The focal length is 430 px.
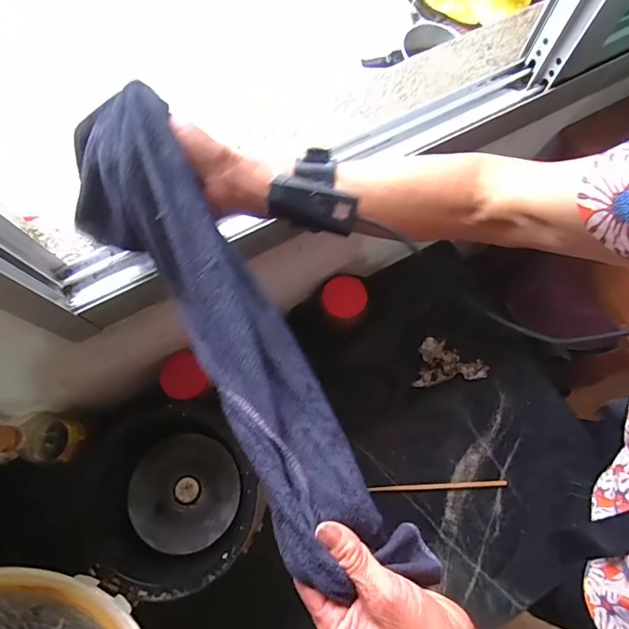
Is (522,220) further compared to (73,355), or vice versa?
(73,355)

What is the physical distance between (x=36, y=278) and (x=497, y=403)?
2.380 feet

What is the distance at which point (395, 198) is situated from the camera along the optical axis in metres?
0.35

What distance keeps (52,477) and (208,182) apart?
29.25 inches

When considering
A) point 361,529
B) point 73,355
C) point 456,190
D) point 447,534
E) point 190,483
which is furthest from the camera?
point 447,534

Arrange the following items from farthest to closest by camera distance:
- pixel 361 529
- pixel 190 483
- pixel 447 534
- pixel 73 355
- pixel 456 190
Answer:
pixel 447 534, pixel 190 483, pixel 73 355, pixel 456 190, pixel 361 529

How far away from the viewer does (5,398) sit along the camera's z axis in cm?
52.9

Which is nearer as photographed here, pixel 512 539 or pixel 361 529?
pixel 361 529

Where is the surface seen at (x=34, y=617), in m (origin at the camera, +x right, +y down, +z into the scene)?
(-0.282, 0.305, 0.436)

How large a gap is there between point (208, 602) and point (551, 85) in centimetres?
96.8

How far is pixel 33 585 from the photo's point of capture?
47.2 centimetres

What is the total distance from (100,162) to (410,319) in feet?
2.22

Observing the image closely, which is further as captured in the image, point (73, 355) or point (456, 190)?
point (73, 355)

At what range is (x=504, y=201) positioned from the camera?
1.019 ft

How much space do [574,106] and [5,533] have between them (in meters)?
1.14

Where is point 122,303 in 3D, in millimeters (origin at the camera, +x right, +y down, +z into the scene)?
(-207, -12, 466)

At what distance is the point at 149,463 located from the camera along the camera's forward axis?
25.24 inches

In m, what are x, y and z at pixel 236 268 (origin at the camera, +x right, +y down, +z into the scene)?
(-0.066, -0.039, 0.367)

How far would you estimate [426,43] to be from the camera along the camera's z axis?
5.218ft

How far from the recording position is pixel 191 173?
1.165 ft

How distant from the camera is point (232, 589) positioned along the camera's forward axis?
801mm

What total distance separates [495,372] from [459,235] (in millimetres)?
507

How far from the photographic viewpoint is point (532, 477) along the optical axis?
743mm
